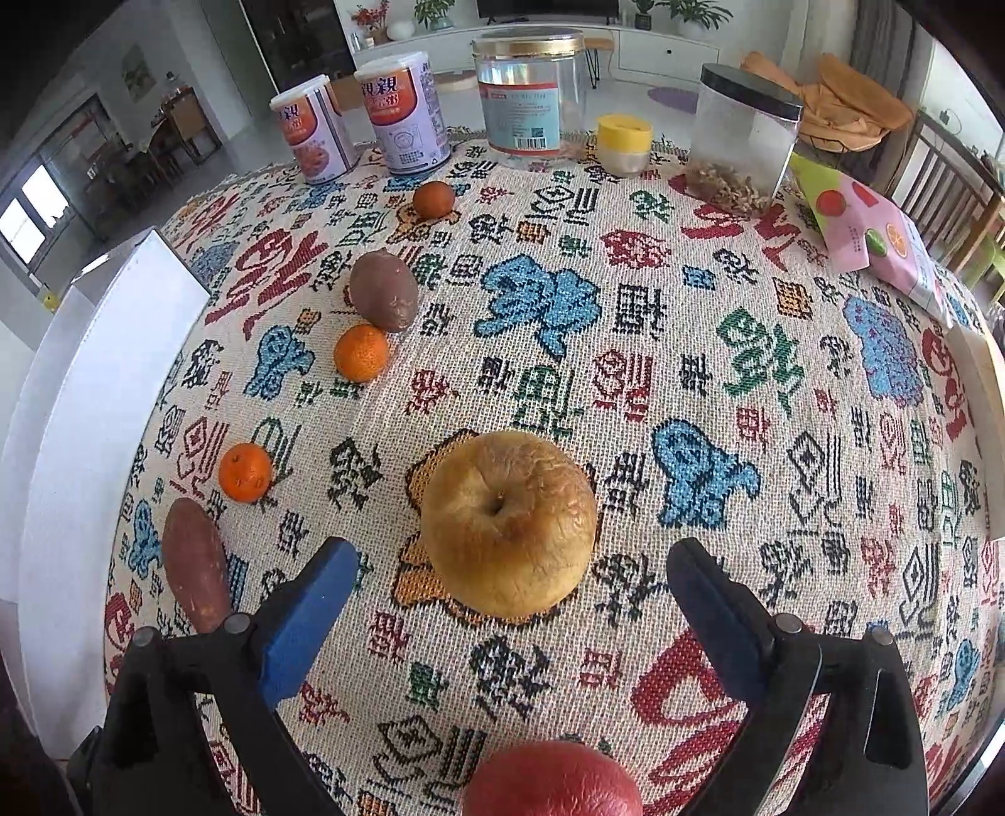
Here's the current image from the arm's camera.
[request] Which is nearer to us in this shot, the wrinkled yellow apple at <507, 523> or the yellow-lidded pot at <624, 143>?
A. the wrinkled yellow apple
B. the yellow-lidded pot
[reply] A
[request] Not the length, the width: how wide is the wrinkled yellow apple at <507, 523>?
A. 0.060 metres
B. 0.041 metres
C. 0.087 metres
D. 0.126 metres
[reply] A
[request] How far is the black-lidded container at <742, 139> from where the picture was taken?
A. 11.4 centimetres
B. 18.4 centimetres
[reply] B
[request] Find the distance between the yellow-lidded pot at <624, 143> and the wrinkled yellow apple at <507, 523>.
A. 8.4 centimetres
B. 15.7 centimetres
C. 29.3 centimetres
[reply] C
